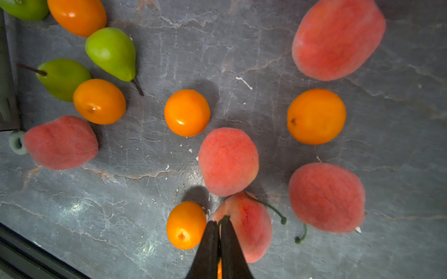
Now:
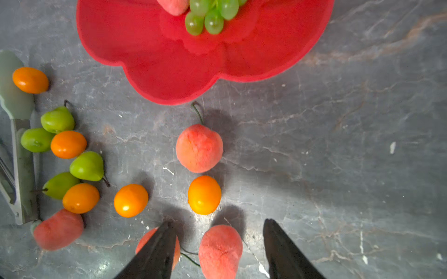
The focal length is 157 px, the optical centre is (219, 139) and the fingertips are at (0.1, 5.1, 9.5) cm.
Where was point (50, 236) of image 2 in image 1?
[54, 148]
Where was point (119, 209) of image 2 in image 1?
[172, 121]
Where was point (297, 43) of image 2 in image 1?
out of view
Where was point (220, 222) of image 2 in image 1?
[309, 161]
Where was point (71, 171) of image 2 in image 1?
[87, 53]
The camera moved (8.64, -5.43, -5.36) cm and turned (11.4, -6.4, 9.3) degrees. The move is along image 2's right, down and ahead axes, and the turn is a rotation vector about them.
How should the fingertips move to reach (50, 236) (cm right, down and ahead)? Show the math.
Match in image 1: (54, 148)
Lens distortion: small
Corrected for the turn = (54, 148) rotated by (-11.4, 6.4, -9.3) degrees = (86, 202)
Shift in x = 86 - 50 = 36 px
Pixels from centre = 86 - 219 = -133 px
Depth = (focal length · move right - pixels from centre · move ahead) / shift = (157 · 8.64 - (-133) · (-5.36)) / 36 = (1356.48 - 712.88) / 36 = 643.6 / 36 = 17.9 cm
Right of the camera ≈ -19.3 cm
Down from the camera ≈ 10.4 cm
Offset = (right, down, depth) - fingertips = (-19.3, 10.4, 17.9) - (0.1, 5.1, 9.5) = (-19.4, 5.3, 8.4) cm
If I closed now, would that point be between the fingertips? no
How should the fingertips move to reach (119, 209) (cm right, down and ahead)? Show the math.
Match in image 1: (172, 121)
Lens distortion: small
Corrected for the turn = (172, 121) rotated by (-11.4, 6.4, -9.3) degrees = (191, 159)
Shift in x = 191 - 119 = 72 px
Pixels from centre = 191 - 219 = -28 px
Depth = (focal length · move right - pixels from centre · move ahead) / shift = (157 · 8.64 - (-28) · (-5.36)) / 72 = (1356.48 - 150.08) / 72 = 1206.4 / 72 = 16.8 cm
Right of the camera ≈ -10.7 cm
Down from the camera ≈ 7.0 cm
Offset = (right, down, depth) - fingertips = (-10.7, 7.0, 16.8) - (0.1, 5.1, 9.5) = (-10.8, 1.9, 7.3) cm
If I closed now, would that point be between the fingertips? no
